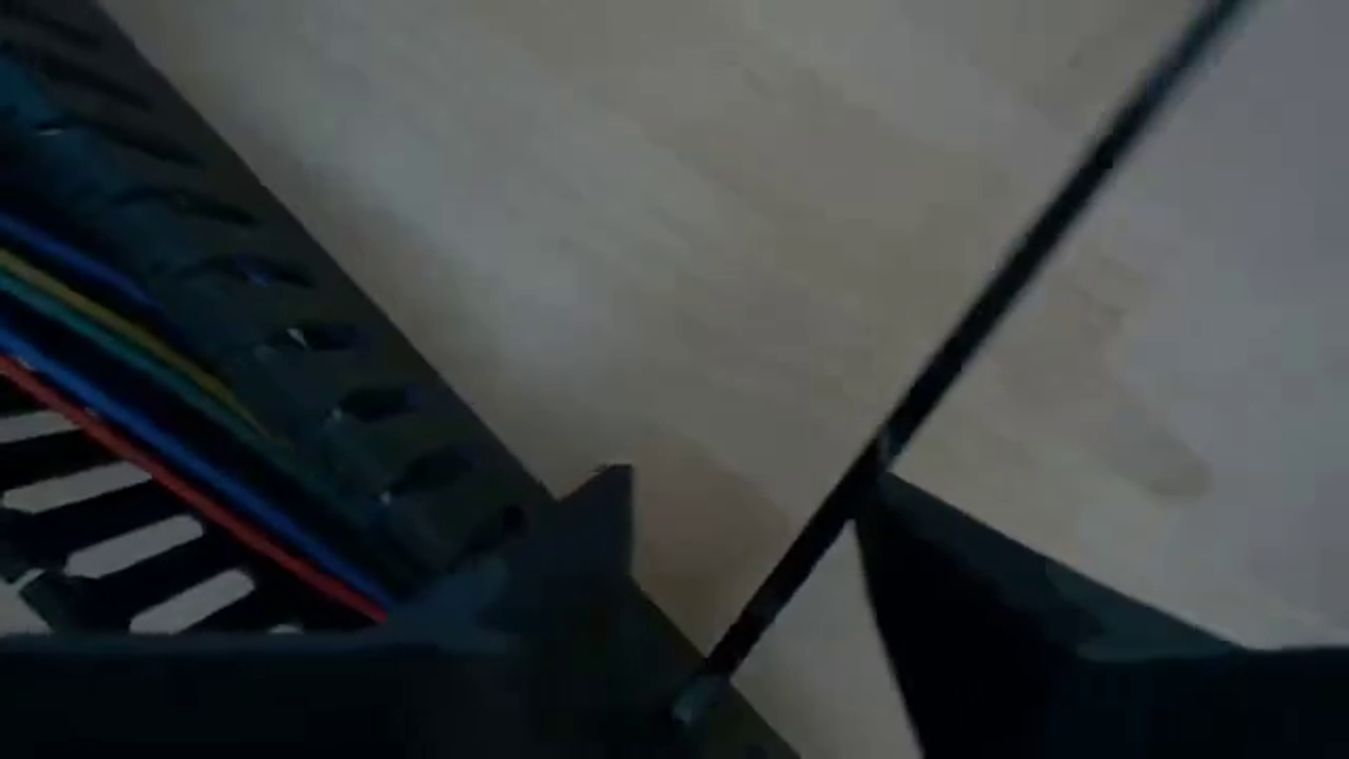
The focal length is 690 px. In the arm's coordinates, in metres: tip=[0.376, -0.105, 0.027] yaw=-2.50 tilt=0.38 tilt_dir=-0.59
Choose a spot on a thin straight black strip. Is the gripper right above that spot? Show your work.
Thin straight black strip: pixel (991, 317)
Where the gripper would land: (748, 477)
Gap right in the image ≈ 0.044 m
Gap up in the image ≈ 0.031 m
Image right, in the arm's axes = (cos(yaw), sin(yaw)) = (cos(-2.50), sin(-2.50)) = (-0.801, -0.598)
Image up, in the arm's axes = (-sin(yaw), cos(yaw)) = (0.598, -0.801)
Move = gap right × image right + gap up × image up = 0.044 × (-0.801, -0.598) + 0.031 × (0.598, -0.801) = (-0.017, -0.051) m
New position = tip + move = (0.376, -0.105) + (-0.017, -0.051) = (0.359, -0.156) m
Distance to move = √((-0.017)² + (-0.051)²) = 0.054 m
Lined up (within 0.02 m)? 0.054 ≥ 0.02, so no
